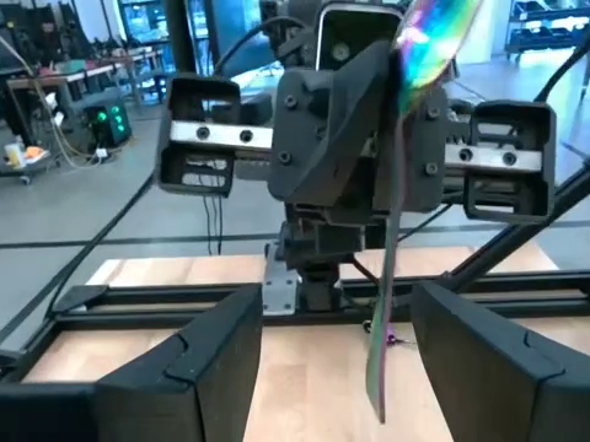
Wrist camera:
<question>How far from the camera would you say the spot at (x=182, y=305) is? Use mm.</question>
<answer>Looks like 560 millimeters.</answer>
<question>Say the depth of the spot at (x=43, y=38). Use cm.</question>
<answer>The spot at (x=43, y=38) sits about 397.5 centimeters away.</answer>
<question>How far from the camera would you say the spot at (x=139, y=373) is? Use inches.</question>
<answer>About 2.4 inches from the camera.</answer>
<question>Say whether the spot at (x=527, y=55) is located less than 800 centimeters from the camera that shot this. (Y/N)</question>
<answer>Y</answer>
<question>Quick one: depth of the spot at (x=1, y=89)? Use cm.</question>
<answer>Its depth is about 345.4 centimeters.</answer>
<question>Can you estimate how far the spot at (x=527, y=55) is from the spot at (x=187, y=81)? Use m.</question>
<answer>It comes to 5.970 meters.</answer>
